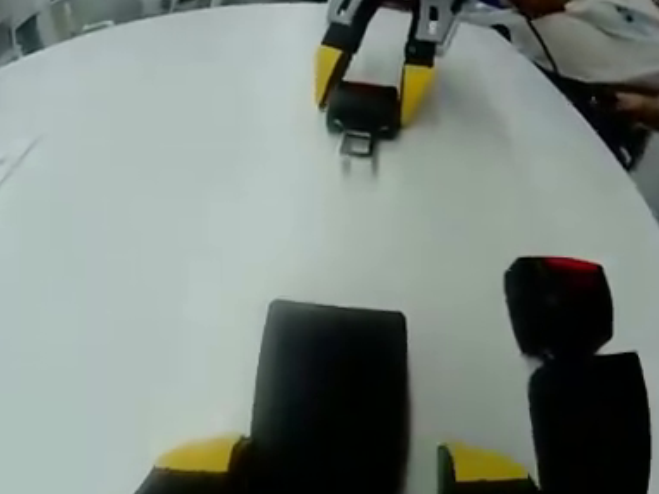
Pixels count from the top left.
(1) closer to camera: pixel (214, 152) or pixel (235, 468)?
Solution: pixel (235, 468)
(2) How far is pixel (156, 73) to pixel (194, 405)? (in cm)
Solution: 35.4
(3) Pixel (326, 247) nearer to the lens than pixel (194, 405)?
Solution: no
(4) How far away from the viewer does pixel (26, 246) sit? (in cm)
Solution: 17.4
(5) Depth estimate for pixel (533, 90), please. (in cm)
Solution: 36.0
(6) Based on this photo, what's the distance between pixel (326, 247) and pixel (214, 152)? (in cm)
Solution: 11.2
